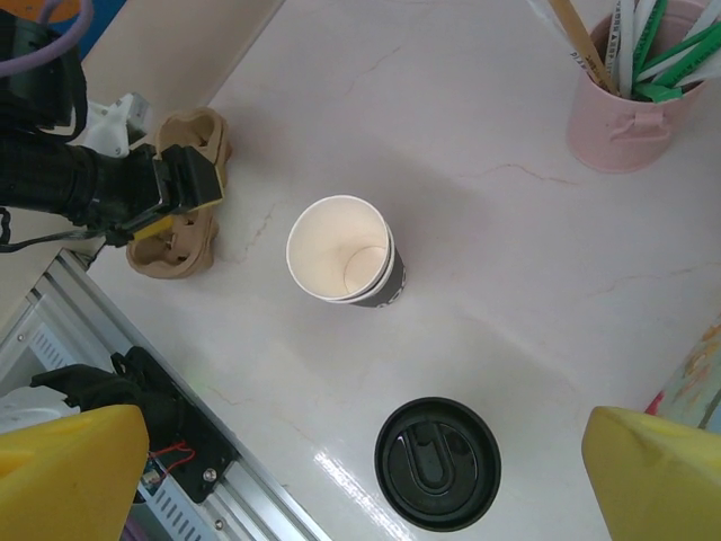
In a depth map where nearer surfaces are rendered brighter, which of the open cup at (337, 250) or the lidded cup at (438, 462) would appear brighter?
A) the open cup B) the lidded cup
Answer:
B) the lidded cup
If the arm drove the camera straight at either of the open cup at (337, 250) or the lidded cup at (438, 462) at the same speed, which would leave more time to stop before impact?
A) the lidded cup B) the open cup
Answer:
B) the open cup
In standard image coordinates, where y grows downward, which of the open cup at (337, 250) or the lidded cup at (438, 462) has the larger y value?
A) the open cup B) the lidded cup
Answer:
B) the lidded cup
